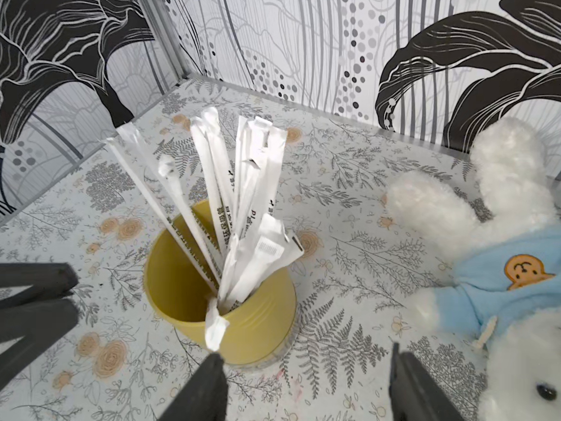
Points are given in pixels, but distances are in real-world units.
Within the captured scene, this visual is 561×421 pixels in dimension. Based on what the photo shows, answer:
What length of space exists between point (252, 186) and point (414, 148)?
1.156 ft

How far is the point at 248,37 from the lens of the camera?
632 millimetres

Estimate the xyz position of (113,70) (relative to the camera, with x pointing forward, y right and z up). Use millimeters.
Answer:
(716, -357, 285)

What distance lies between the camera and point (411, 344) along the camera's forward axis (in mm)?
353

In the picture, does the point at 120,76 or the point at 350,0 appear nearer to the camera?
the point at 350,0

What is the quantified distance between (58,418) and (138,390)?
8.8cm

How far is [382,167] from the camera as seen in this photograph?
0.499 metres

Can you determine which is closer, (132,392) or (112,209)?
(132,392)

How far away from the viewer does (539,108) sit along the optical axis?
39.7 centimetres

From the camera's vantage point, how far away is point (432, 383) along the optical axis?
8.0 centimetres

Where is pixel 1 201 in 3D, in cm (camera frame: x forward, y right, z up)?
(65.8, -51.9, 2.0)

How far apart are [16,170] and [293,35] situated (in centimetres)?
57.2

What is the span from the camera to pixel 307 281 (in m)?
0.421

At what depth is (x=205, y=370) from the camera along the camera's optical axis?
0.089 m

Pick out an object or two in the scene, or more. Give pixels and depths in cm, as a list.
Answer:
- blue shirt [552,287]: 25.8 cm
- mustard-yellow storage container [251,316]: 26.8 cm

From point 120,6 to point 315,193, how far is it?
56.4 cm

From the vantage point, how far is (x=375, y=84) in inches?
20.77

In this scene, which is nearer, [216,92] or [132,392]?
[132,392]
